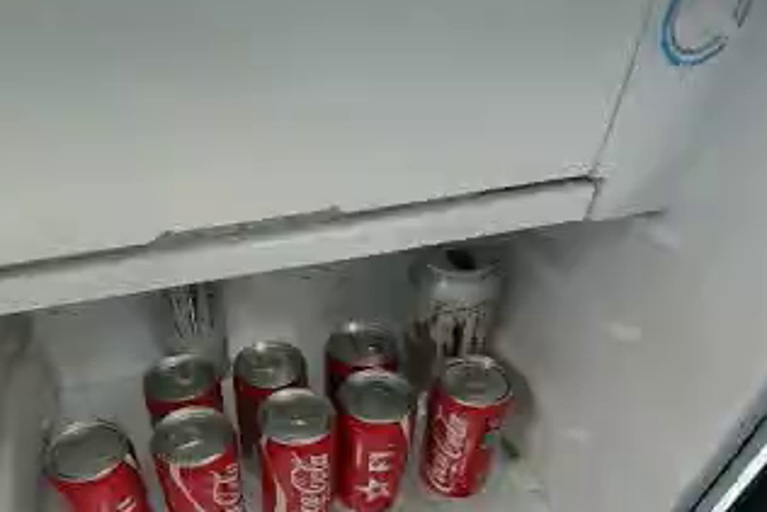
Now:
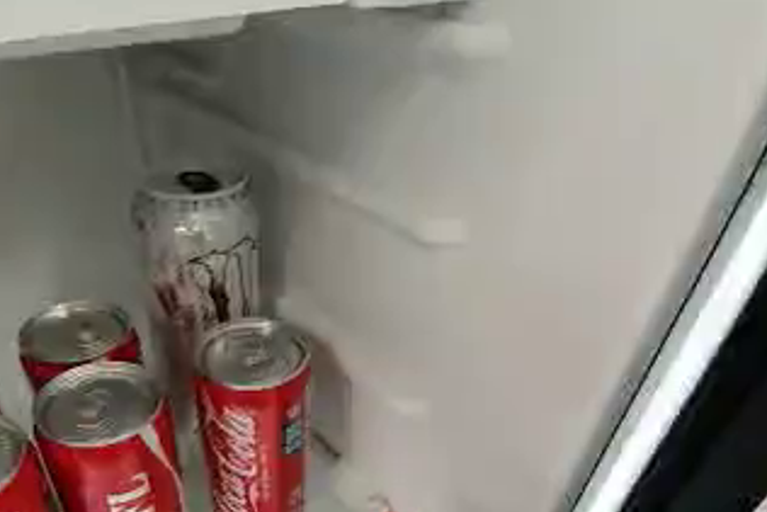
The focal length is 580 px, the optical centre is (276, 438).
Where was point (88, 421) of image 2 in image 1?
[369, 406]
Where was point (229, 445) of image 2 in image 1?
[446, 436]
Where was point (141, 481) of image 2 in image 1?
[391, 448]
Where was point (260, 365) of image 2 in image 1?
[479, 390]
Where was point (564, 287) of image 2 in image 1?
[691, 389]
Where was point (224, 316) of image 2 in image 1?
[458, 348]
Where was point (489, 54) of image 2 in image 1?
[670, 246]
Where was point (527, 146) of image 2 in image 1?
[684, 303]
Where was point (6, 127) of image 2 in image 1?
hidden
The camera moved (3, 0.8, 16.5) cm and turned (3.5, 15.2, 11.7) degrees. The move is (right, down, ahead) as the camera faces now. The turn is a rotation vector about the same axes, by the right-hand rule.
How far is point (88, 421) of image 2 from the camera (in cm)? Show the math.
In image 1: (369, 406)
Lens distortion: small
Without the rotation = (369, 406) rotated by (-3.5, -15.2, -11.7) degrees = (210, 439)
Shift in x = 210 - 88 = 122 px
Pixels from centre = 210 - 276 = -66 px
Depth = (focal length * move right - pixels from centre * move ahead) / shift = (580 * 3 - (-66) * 16.5) / 122 = (1740 - (-1089)) / 122 = 2829 / 122 = 23.2 cm
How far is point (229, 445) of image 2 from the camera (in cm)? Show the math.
In image 1: (446, 436)
Lens distortion: small
Without the rotation = (446, 436) rotated by (-3.5, -15.2, -11.7) degrees = (288, 453)
Shift in x = 288 - 229 = 59 px
Pixels from centre = 288 - 276 = 12 px
Depth = (focal length * move right - pixels from centre * move ahead) / shift = (580 * 3 - 12 * 16.5) / 59 = (1740 - 198) / 59 = 1542 / 59 = 26.1 cm
